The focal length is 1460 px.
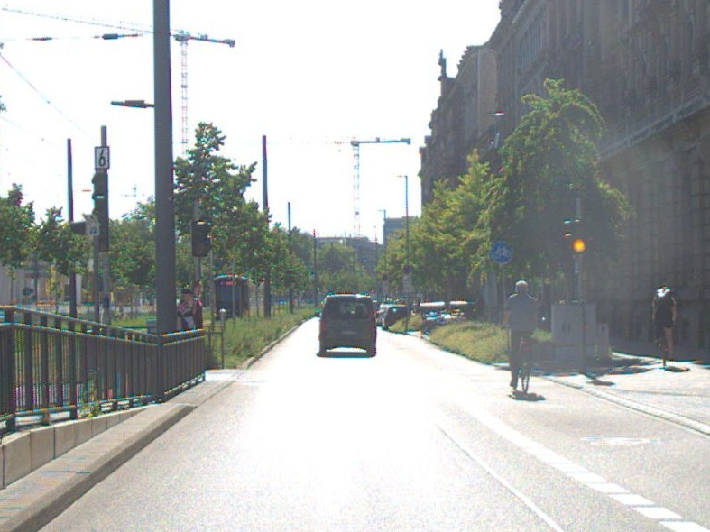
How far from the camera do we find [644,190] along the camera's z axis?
159 feet

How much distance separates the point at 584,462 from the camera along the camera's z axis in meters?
13.8

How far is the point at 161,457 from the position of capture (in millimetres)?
14078

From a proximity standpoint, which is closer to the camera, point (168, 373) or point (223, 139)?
point (168, 373)

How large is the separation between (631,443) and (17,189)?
4873 centimetres

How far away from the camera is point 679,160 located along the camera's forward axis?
43.1 metres

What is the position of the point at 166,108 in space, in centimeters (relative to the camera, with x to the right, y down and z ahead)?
(-313, -249, 2431)

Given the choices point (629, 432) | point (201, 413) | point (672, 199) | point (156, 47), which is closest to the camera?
point (629, 432)

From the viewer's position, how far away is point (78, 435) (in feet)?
45.3

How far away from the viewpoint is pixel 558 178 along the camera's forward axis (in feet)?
131

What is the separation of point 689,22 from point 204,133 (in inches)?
591

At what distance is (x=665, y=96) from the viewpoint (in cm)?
4317

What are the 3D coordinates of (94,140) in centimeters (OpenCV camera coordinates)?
(-466, -215, 2619)

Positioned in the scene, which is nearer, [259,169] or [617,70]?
[259,169]

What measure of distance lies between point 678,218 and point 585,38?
53.0 feet

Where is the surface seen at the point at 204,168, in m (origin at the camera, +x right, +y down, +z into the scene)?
(-4.15, -2.57, 40.17)

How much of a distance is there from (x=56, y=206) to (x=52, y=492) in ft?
203

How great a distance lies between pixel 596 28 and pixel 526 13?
21.1m

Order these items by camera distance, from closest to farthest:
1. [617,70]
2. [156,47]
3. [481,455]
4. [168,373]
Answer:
1. [481,455]
2. [168,373]
3. [156,47]
4. [617,70]

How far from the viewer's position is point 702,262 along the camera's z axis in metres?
41.2

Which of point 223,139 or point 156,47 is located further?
point 223,139

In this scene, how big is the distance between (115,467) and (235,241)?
124ft

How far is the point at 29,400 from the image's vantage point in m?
12.3
